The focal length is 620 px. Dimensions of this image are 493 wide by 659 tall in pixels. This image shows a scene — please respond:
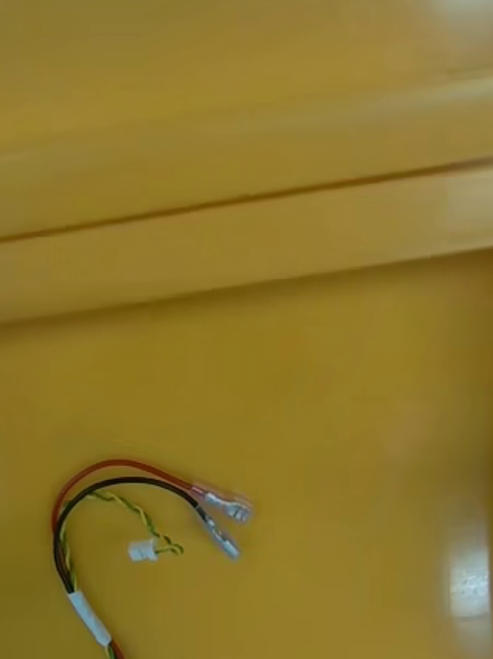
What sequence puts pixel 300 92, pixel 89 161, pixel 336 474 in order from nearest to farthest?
pixel 89 161 < pixel 300 92 < pixel 336 474

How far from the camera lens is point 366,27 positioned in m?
0.171

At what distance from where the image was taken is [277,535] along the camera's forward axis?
0.662ft

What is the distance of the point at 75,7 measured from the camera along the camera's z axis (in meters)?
0.165

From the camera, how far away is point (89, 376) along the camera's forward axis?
18.6 centimetres

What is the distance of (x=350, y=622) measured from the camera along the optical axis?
21.1 centimetres

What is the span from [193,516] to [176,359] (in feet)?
0.178

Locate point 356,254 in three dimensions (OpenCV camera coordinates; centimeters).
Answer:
(2.1, -1.4, 12.0)

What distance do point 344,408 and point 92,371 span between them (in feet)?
0.260

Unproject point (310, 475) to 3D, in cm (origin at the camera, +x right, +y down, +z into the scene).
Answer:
(2.1, 4.8, 19.8)

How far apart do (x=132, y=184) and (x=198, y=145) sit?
0.54 inches

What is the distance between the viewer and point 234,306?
184mm

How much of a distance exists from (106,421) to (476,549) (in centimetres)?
13.3

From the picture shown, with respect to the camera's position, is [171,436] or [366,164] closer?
[366,164]

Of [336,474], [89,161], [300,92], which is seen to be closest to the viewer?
[89,161]

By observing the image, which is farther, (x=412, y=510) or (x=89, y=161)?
(x=412, y=510)

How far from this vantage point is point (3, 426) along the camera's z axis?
0.188m

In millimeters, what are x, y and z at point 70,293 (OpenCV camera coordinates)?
(-34, -7, 118)

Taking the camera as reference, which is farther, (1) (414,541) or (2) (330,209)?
(1) (414,541)

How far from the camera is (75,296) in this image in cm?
11.8

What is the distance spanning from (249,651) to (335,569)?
0.148 feet

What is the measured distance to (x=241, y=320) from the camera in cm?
18.5

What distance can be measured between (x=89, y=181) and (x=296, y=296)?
0.279ft
